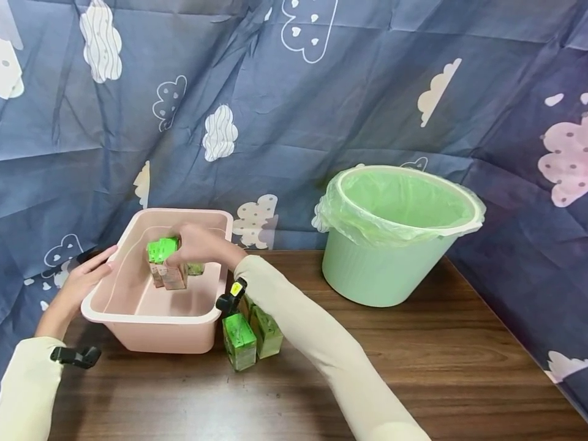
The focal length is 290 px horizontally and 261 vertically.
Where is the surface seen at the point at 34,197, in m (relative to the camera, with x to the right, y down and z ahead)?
(-0.480, -0.048, 0.473)

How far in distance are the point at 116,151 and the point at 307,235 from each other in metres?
0.526

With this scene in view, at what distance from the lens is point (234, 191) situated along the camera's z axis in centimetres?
68.6

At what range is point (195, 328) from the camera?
52.1 centimetres

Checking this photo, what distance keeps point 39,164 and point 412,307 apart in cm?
85.1

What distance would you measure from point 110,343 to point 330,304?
482mm

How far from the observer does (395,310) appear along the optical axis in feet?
2.370

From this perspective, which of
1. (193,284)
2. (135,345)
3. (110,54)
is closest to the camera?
(110,54)

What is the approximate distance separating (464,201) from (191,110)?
1.913 feet

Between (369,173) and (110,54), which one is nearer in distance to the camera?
(110,54)

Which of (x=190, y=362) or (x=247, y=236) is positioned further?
(x=247, y=236)

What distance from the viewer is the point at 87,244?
2.059 ft

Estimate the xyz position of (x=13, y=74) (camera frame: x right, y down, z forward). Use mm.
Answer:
(-427, -250, 384)

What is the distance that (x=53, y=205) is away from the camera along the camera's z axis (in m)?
0.520

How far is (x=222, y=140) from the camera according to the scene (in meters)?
0.591

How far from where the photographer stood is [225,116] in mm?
563

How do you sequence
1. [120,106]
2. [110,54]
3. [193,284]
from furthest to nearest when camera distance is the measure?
[193,284] > [120,106] > [110,54]

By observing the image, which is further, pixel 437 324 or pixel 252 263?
pixel 437 324

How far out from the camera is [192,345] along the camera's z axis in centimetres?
53.7

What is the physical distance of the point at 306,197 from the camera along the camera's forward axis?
2.426 feet

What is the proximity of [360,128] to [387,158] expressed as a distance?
130 millimetres

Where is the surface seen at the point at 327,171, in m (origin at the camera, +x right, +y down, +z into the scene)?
(0.077, -0.126, 0.703)

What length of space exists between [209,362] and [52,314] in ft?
0.957
